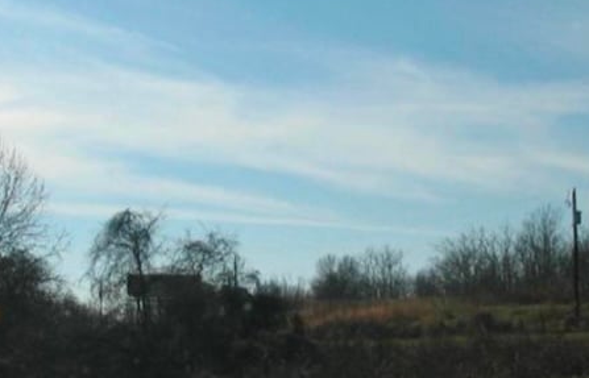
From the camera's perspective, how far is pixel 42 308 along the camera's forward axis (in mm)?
56533

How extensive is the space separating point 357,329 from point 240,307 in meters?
6.23

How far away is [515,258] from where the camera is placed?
79.4 metres

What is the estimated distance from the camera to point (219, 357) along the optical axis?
48005 millimetres

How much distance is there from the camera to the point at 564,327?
38.9 m

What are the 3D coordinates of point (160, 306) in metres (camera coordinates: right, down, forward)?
(-5.50, 4.81, 53.34)

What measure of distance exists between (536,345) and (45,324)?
28.1 metres

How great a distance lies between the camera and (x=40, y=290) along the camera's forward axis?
190 ft

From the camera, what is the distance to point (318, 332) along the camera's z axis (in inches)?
1871

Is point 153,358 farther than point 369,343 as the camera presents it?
Yes

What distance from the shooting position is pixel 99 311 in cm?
5894

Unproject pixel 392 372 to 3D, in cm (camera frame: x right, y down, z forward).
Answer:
(240, 454, 3267)

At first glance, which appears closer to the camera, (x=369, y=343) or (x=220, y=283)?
(x=369, y=343)

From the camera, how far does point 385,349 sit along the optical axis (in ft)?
119

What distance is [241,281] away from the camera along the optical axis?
54.1 meters

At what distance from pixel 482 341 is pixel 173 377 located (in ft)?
60.1

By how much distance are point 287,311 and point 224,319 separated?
3.55 meters

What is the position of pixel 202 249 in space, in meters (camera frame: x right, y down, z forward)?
(-4.05, 2.67, 57.36)

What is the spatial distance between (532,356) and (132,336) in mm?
24581

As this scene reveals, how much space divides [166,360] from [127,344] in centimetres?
237
